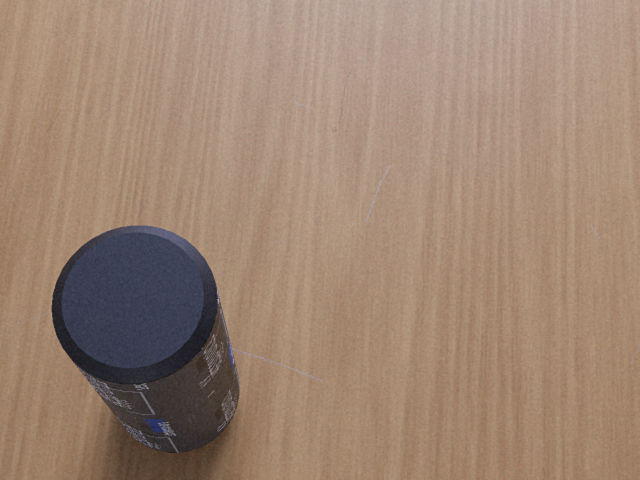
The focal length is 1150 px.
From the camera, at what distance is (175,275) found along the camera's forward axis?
36.6 centimetres

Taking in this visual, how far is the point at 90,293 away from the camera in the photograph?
0.364 meters

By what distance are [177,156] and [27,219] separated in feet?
0.240

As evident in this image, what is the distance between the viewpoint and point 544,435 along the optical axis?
48.5cm

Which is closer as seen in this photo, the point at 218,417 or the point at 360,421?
the point at 218,417

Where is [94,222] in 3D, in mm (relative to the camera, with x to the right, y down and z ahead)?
(-101, -8, 516)

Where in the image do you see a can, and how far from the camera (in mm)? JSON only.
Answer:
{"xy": [149, 335], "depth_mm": 360}

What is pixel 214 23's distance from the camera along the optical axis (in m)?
0.552

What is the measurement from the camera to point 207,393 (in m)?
0.410

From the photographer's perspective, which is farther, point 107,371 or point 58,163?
point 58,163

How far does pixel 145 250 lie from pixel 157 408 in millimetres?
60

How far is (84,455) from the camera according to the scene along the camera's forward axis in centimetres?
48.0

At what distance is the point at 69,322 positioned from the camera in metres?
0.361

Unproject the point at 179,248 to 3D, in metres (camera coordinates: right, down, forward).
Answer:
(-0.045, 0.003, 0.370)

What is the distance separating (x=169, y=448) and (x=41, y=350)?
0.075 m

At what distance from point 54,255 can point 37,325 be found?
3.3 cm

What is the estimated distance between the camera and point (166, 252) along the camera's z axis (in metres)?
0.369

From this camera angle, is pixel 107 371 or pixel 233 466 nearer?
pixel 107 371
